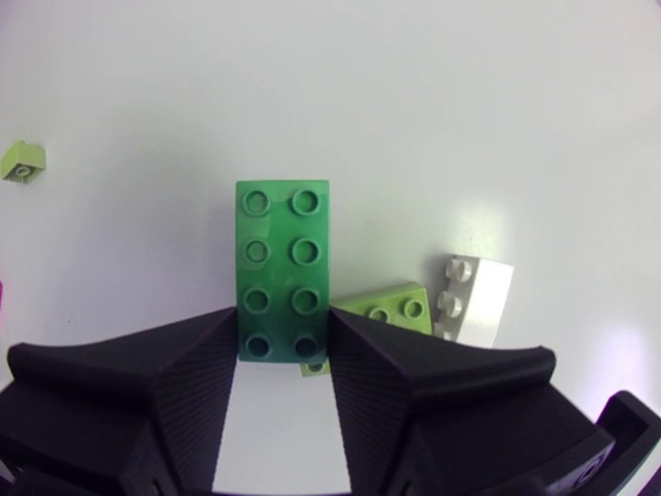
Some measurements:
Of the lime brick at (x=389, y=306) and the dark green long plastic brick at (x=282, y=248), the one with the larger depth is the lime brick.
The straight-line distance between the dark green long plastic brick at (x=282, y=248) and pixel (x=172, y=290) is 9.2 centimetres.
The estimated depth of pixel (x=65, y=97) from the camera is 15.9 centimetres.
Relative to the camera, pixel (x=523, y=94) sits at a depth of 14.6 centimetres.
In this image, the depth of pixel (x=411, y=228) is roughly 15.2 centimetres.
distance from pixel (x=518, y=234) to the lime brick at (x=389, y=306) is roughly 8.5 centimetres
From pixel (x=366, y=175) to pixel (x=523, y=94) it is 11.5 centimetres.
